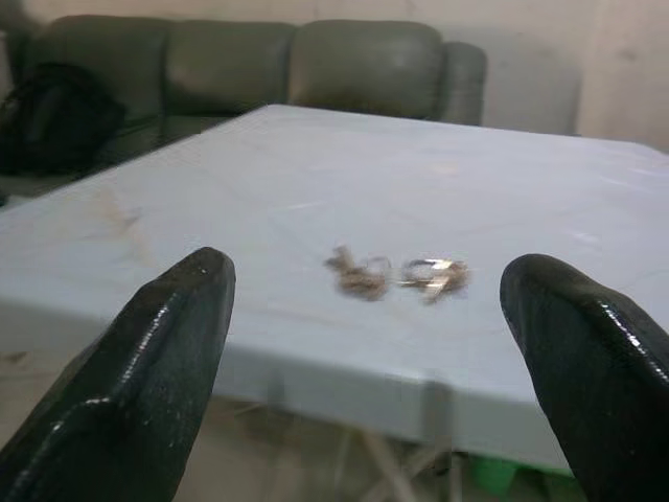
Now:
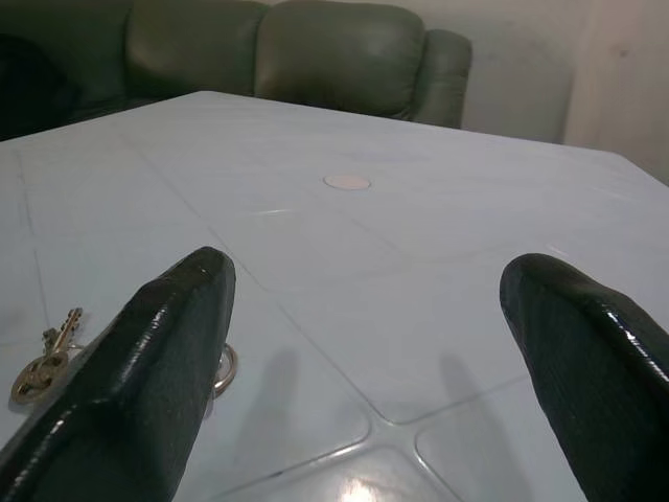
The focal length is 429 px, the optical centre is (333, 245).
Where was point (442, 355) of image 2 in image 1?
[588, 269]
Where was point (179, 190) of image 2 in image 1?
[326, 181]
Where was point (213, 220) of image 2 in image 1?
[370, 199]
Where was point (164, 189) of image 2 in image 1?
[315, 180]
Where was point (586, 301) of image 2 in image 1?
on the gripper
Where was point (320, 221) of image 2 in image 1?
[446, 197]
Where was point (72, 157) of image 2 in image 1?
[224, 160]
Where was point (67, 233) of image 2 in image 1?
[279, 210]
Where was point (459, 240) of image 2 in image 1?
[555, 206]
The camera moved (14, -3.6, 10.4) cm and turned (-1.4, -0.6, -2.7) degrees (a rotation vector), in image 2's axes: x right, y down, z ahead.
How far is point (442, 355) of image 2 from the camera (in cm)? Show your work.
Same point in image 1: (588, 269)
Lens distortion: small
Corrected for the turn = (588, 269) rotated by (1.4, 0.6, 2.7) degrees = (593, 271)
Disparity in x = 593 - 442 = 151 px
Pixels from centre = 593 - 333 = 260 px
Depth = (focal length × move right - pixels from centre × move ahead) / disparity = (429 × 14 - 260 × 10.4) / 151 = (6006 - 2704) / 151 = 3302 / 151 = 21.9 cm
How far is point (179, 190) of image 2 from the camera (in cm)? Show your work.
Same point in image 1: (326, 181)
Lens distortion: small
Corrected for the turn = (326, 181) rotated by (1.4, 0.6, 2.7) degrees = (334, 170)
Disparity in x = 334 - 179 = 155 px
Pixels from centre = 334 - 333 = 1 px
Depth = (focal length × move right - pixels from centre × move ahead) / disparity = (429 × 14 - 1 × 10.4) / 155 = (6006 - 10.4) / 155 = 5995.6 / 155 = 38.7 cm
